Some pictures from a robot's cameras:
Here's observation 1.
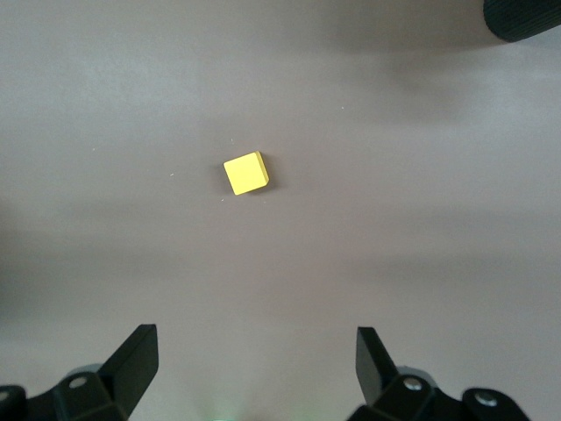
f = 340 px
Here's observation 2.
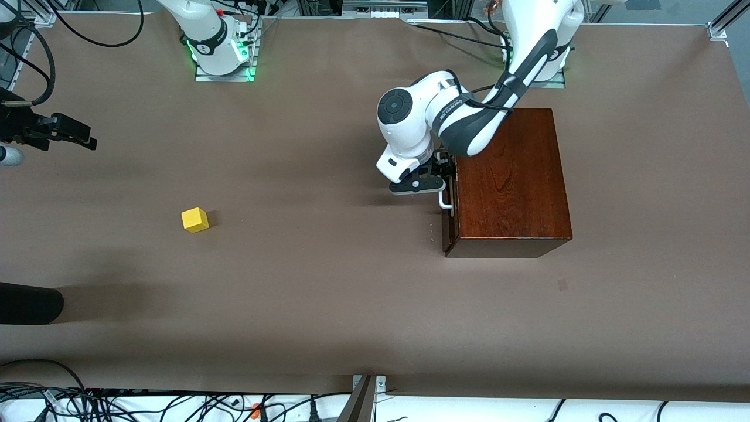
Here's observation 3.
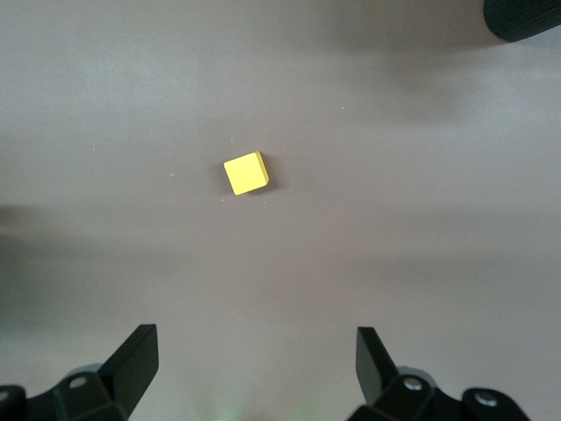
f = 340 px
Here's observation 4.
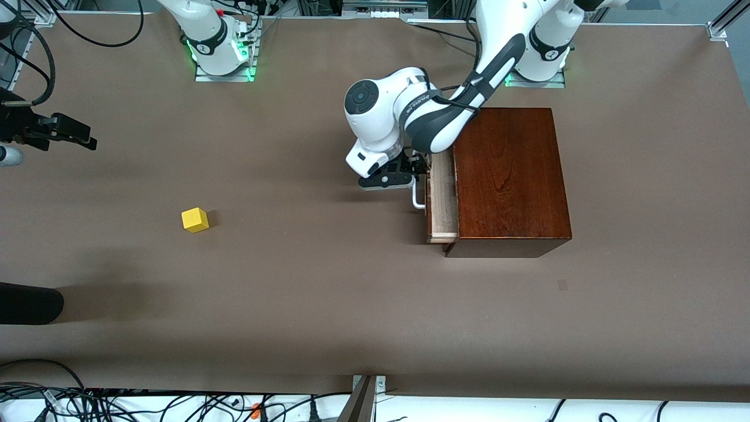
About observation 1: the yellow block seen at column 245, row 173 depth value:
48 centimetres
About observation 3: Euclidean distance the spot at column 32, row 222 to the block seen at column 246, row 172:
39 centimetres
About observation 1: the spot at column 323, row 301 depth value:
57 centimetres
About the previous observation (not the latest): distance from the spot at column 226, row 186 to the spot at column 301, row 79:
20 centimetres
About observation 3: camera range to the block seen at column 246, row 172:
48 centimetres
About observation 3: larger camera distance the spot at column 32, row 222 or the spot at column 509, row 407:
the spot at column 32, row 222
